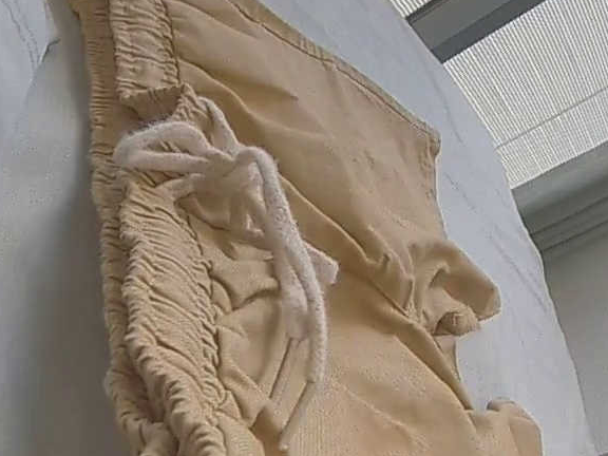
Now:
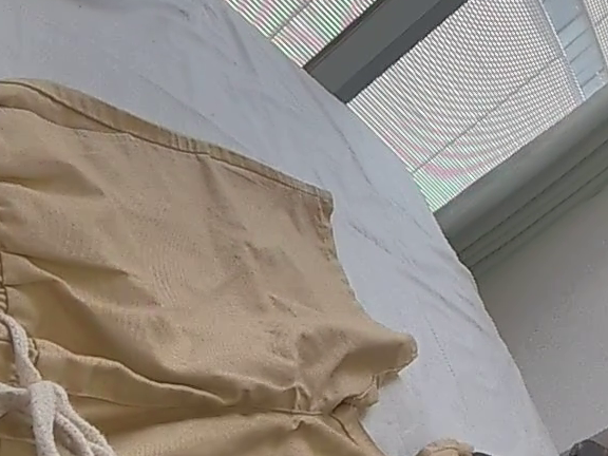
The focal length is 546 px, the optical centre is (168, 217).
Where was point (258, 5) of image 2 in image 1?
out of view
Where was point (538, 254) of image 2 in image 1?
[596, 258]
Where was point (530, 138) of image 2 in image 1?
out of view
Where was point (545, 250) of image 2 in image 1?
[603, 255]
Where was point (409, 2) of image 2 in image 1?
out of view
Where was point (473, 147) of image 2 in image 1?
[550, 136]
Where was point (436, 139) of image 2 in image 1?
[514, 122]
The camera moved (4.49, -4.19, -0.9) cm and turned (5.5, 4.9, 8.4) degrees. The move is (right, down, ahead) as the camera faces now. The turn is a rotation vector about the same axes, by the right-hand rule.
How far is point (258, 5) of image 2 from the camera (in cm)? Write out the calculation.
Match in image 1: out of view, so can't triangulate
Estimated depth ≈ 132.3 cm
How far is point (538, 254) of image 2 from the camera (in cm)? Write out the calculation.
Match in image 1: (596, 258)
Lens distortion: too large to triangulate
Estimated depth ≈ 175.5 cm
